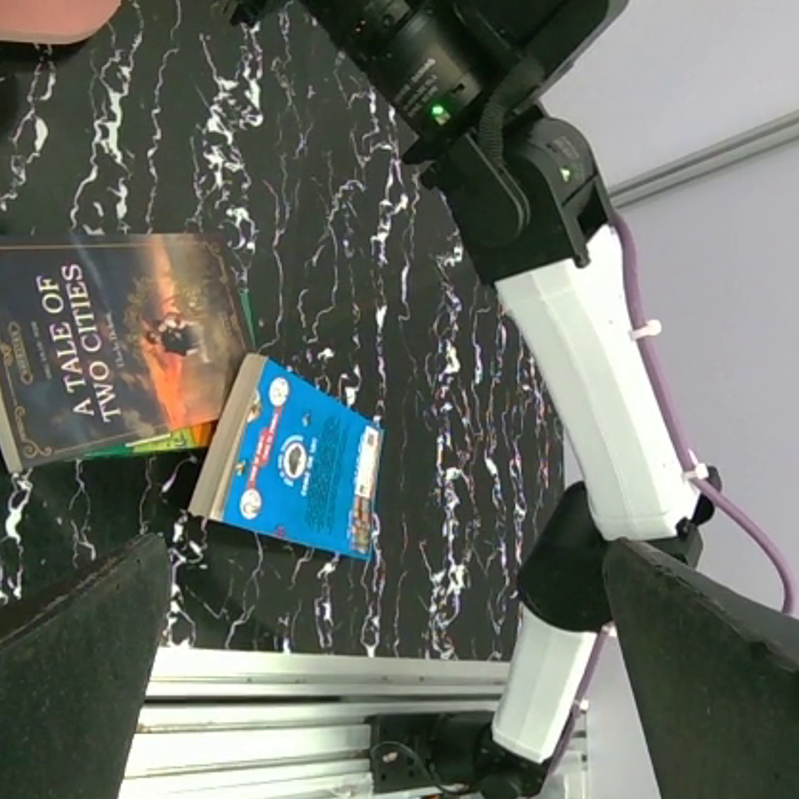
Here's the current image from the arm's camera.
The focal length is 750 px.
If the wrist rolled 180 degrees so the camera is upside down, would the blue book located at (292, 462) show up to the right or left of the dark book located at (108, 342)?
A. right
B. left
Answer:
B
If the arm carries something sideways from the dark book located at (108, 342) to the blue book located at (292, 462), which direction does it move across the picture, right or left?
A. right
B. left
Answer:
A
